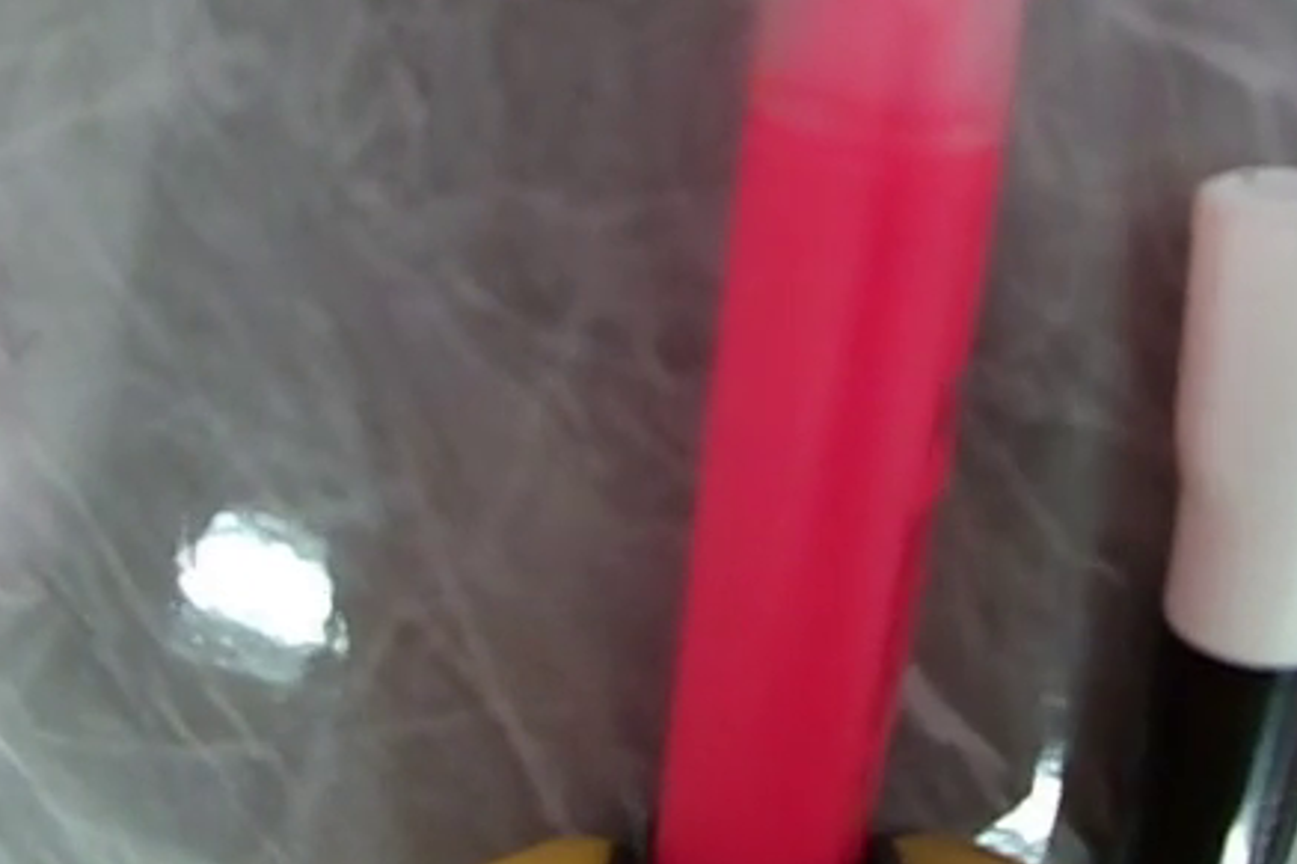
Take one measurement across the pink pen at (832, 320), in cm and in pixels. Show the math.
Physical span ≈ 1.4 cm
Endpoints: (722, 306), (969, 338)
Span in the image = √((969 − 722)² + (338 − 306)²) = 249 px
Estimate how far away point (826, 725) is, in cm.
7.2
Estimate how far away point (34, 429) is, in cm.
8.0
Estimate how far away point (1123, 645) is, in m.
0.091
